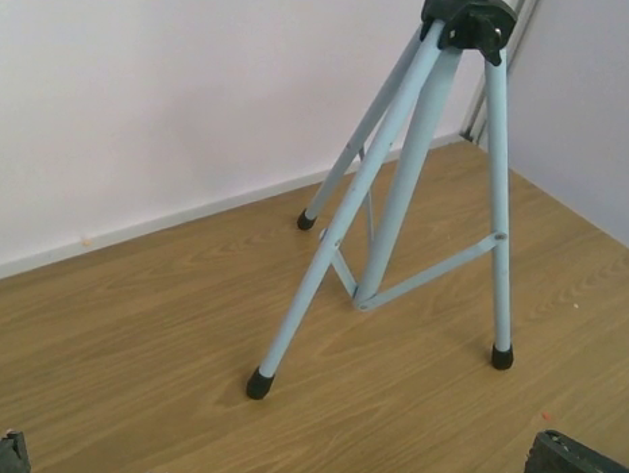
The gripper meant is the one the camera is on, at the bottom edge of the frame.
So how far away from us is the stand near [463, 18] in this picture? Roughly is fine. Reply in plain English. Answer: Depth: 31 centimeters.
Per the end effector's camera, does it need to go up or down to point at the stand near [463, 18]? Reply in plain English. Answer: Needs to go up.
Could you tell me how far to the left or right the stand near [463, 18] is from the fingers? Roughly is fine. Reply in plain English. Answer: Approximately 11 centimeters right.
